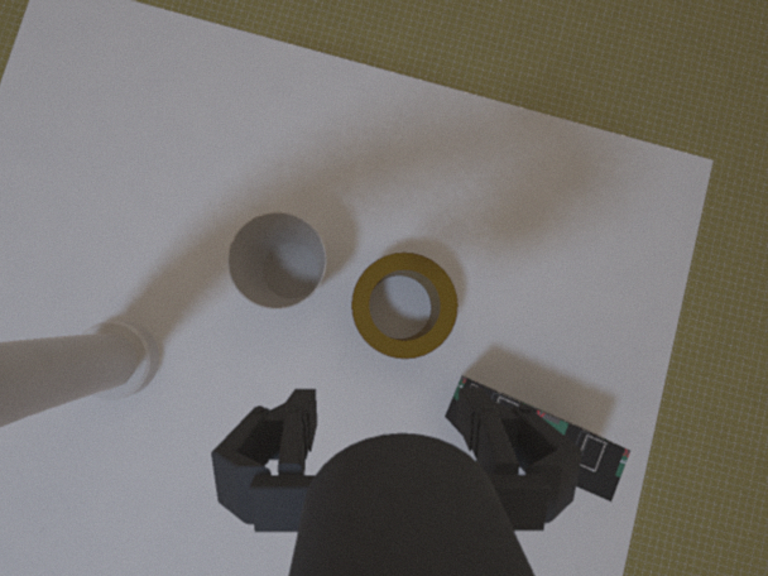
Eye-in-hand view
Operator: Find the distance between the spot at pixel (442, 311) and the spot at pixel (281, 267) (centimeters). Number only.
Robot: 20
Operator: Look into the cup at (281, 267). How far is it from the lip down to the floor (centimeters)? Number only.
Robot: 7
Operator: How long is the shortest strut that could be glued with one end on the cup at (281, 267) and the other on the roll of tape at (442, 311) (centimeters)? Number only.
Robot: 3
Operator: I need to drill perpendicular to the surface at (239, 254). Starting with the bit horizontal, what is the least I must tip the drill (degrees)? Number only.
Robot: 10
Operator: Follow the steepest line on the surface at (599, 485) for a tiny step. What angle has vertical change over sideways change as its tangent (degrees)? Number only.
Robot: 0
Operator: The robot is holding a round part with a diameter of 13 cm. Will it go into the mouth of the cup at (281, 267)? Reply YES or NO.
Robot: NO
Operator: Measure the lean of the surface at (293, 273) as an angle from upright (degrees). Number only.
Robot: 90
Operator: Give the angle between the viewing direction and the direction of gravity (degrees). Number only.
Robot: 7
